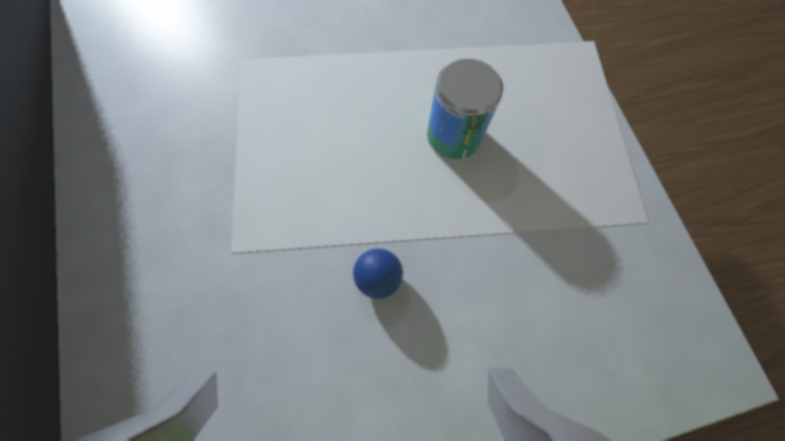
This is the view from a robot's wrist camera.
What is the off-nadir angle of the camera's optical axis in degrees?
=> 19
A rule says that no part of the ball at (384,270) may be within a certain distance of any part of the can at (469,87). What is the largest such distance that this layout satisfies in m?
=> 0.151
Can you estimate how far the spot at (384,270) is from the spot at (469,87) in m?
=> 0.217
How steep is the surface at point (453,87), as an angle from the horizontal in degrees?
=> 0
